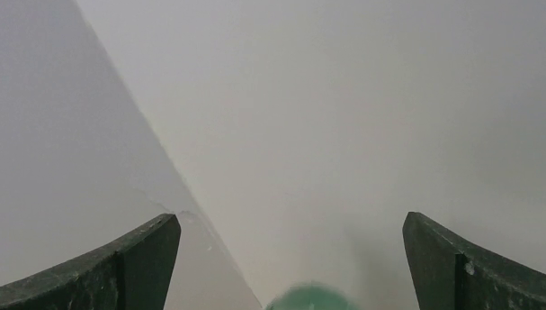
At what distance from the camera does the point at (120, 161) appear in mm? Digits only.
344
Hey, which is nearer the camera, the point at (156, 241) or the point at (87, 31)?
point at (156, 241)
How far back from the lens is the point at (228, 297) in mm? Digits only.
431
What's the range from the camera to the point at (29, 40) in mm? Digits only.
292
